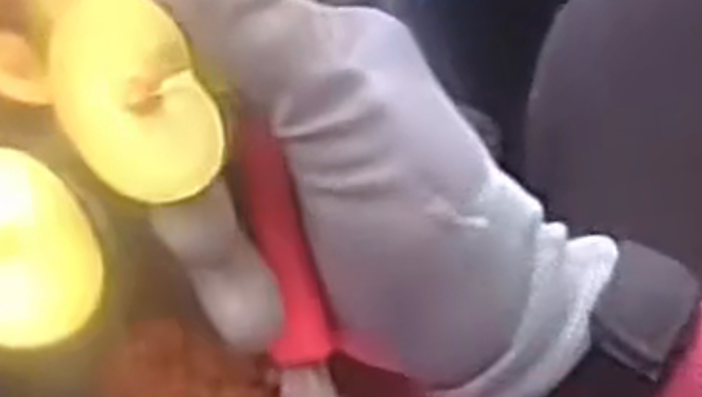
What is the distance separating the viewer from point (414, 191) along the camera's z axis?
338mm

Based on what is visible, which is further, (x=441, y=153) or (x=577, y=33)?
(x=577, y=33)

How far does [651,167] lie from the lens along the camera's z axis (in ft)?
1.869

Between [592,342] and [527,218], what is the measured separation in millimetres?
35

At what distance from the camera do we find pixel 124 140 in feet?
1.119

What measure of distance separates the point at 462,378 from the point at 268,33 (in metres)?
0.103

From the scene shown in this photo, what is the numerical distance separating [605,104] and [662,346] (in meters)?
0.232

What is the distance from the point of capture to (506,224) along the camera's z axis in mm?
350

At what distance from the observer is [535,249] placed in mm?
352

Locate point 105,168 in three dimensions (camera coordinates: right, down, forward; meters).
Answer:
(-0.061, -0.007, 0.345)

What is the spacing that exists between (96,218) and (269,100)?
0.068m

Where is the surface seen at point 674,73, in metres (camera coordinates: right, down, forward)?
(0.124, -0.048, 0.557)

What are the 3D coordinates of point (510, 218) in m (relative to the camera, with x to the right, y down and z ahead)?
(0.039, 0.005, 0.352)

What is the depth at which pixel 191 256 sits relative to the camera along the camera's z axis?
35.7 cm

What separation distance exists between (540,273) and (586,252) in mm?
19

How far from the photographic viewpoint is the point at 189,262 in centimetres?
35.7

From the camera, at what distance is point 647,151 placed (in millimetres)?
569

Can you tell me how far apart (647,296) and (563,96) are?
0.225 metres

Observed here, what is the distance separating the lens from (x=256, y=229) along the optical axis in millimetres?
357

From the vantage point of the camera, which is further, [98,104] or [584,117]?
[584,117]

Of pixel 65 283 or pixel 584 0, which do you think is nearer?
pixel 65 283
